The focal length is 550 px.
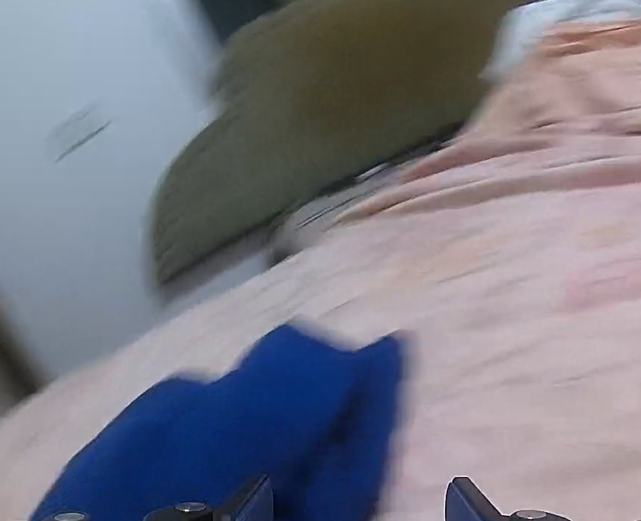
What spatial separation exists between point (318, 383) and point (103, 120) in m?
1.471

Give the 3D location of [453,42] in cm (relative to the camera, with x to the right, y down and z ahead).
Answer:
(38.9, -68.0, 158.8)

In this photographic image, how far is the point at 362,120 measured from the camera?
1574mm

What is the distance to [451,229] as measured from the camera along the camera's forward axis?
51.0 cm

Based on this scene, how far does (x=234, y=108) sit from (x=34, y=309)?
0.827 m

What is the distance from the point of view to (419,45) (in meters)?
1.573

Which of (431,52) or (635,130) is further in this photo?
(431,52)

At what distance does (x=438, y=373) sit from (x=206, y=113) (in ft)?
4.644

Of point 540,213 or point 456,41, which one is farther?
point 456,41

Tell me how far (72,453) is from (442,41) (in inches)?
59.83

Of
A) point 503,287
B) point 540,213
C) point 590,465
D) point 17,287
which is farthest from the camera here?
point 17,287

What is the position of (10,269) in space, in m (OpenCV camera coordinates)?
(-0.932, -0.009, 1.499)

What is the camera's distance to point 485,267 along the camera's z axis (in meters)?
0.381

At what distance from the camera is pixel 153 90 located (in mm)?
1527

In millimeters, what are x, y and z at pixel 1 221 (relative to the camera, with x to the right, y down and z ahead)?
(-956, -155, 1485)

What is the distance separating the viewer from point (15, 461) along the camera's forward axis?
0.557 m

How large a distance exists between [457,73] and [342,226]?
1045 mm

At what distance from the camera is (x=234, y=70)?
4.941 ft

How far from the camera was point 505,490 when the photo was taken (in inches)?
7.06

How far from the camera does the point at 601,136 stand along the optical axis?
49.0cm

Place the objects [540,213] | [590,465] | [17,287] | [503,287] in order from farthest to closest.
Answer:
[17,287] → [540,213] → [503,287] → [590,465]

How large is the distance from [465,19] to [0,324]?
1587 millimetres

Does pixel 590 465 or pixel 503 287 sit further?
pixel 503 287
